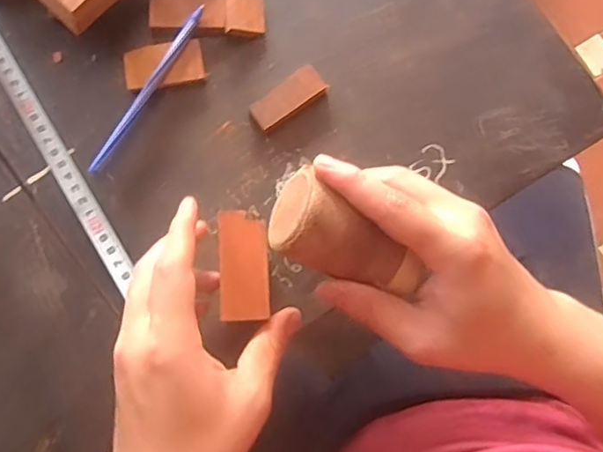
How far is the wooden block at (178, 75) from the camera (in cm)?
40.4
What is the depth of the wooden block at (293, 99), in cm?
39.6
